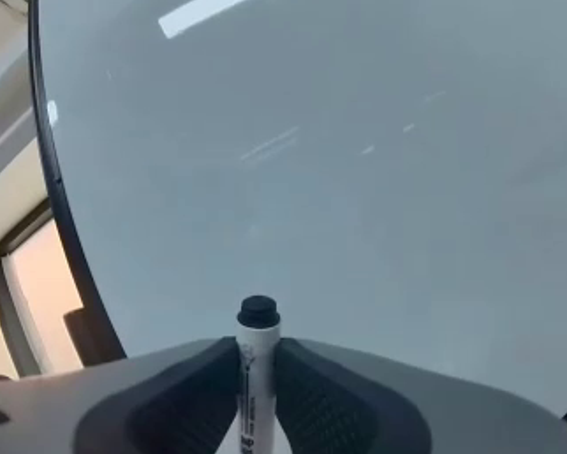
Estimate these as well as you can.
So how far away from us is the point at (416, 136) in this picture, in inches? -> About 7.1 in.
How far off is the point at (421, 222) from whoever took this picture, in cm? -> About 17.6 cm.
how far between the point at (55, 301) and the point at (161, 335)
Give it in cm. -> About 125.7 cm.
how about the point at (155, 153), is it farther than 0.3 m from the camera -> No.
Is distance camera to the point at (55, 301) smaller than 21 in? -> No.
